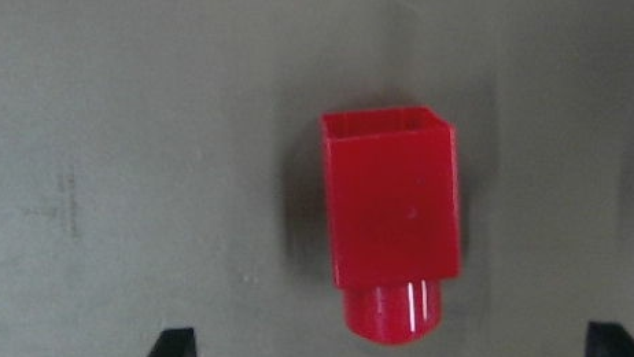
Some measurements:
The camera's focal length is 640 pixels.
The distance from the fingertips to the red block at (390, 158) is 5 centimetres.
